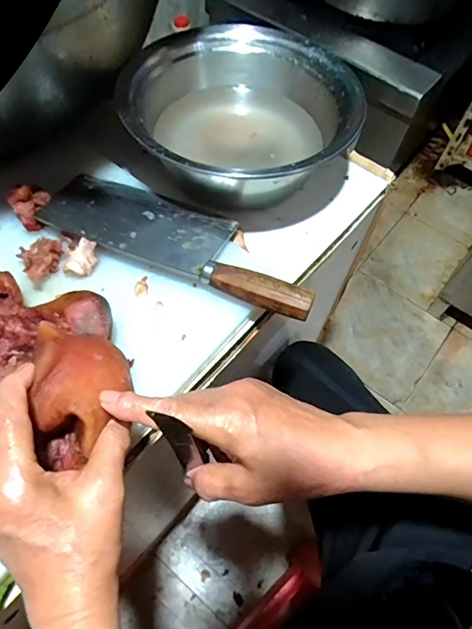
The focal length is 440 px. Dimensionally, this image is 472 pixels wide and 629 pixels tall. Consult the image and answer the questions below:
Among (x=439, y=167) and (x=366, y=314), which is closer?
(x=366, y=314)

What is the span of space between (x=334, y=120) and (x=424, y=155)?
127.4 cm

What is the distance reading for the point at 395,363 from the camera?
1142 mm

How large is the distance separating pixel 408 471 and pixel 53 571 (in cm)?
21.6

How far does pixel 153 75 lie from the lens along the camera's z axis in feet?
1.500

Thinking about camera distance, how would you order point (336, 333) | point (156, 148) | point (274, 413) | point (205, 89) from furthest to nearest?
point (336, 333)
point (205, 89)
point (156, 148)
point (274, 413)

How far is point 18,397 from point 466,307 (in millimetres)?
1135

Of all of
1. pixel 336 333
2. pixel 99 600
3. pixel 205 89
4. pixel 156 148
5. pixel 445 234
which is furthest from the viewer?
pixel 445 234

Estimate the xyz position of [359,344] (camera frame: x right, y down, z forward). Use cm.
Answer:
(32.7, 8.1, 115.5)

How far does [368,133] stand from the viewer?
117.5 cm

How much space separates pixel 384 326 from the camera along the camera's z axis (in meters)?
1.182

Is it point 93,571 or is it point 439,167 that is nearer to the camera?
point 93,571

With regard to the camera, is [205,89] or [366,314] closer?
[205,89]

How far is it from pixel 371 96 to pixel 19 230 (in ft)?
3.159

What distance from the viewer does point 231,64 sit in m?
0.519

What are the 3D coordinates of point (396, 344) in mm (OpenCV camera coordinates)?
(430, 81, 1166)

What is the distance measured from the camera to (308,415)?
0.296 meters

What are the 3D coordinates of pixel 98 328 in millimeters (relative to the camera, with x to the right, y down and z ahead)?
(-109, 11, 347)

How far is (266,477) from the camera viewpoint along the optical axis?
269mm

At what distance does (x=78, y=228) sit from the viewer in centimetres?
42.9

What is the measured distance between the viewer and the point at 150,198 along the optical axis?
1.547 feet

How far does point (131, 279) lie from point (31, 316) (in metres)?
0.096

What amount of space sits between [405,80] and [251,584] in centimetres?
119.5
